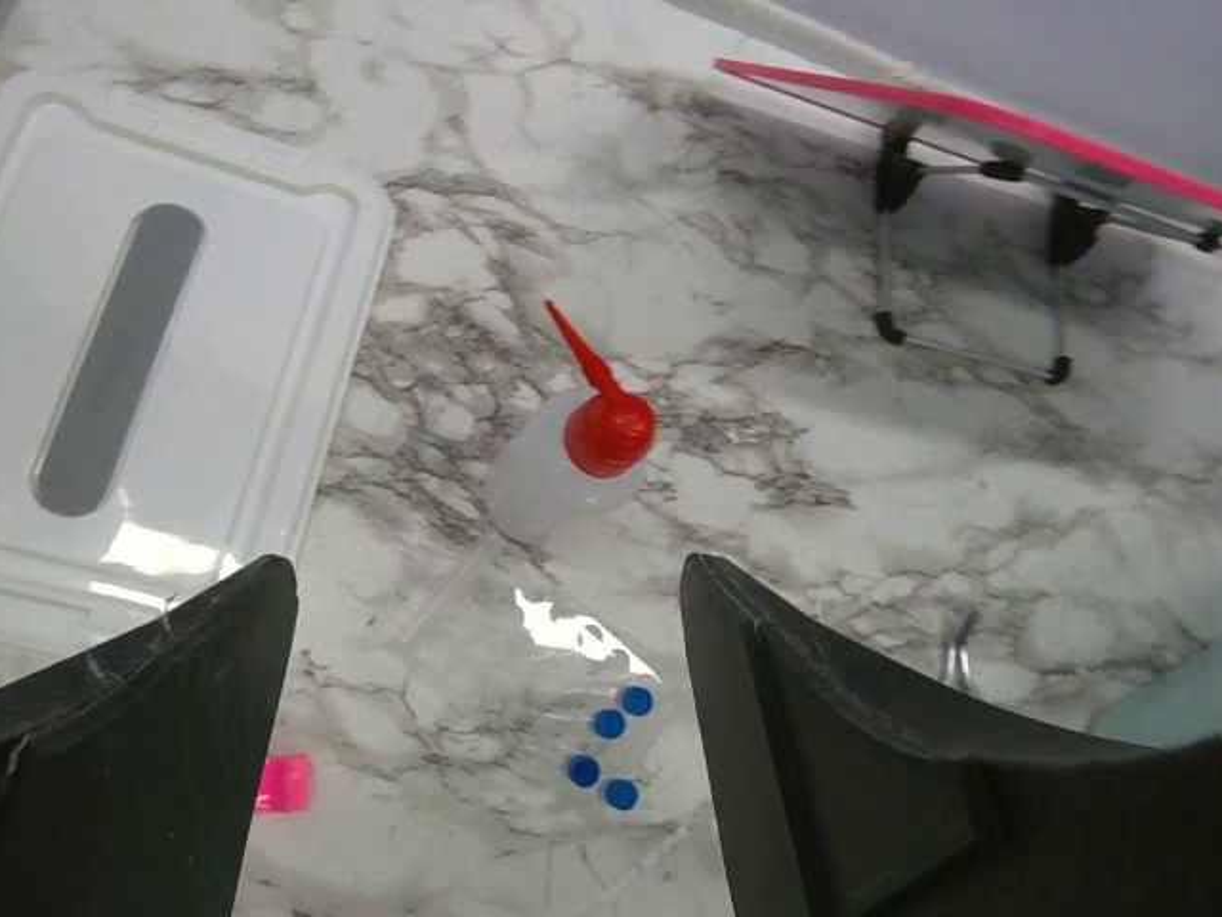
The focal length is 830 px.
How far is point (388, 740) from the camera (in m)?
0.412
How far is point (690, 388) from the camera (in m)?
0.505
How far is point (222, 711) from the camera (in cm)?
11.0
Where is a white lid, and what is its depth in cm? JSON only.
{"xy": [71, 449], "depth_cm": 39.1}
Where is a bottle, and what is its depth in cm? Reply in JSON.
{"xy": [568, 469], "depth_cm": 35.5}
